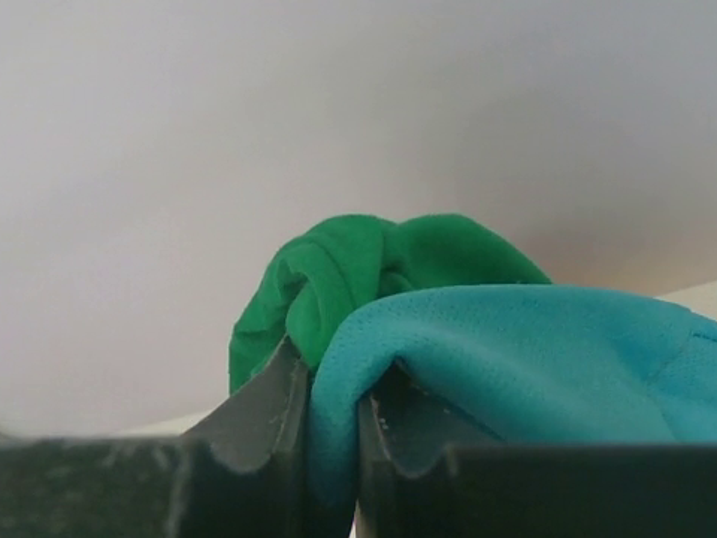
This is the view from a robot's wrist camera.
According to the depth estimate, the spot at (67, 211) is 20.3 in from the camera.
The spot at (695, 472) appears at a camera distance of 1.3 in.
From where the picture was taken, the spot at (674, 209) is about 20.4 in away.
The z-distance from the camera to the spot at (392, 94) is 16.7 in.
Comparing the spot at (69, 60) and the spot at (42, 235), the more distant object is the spot at (42, 235).
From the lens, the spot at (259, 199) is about 19.9 in away.
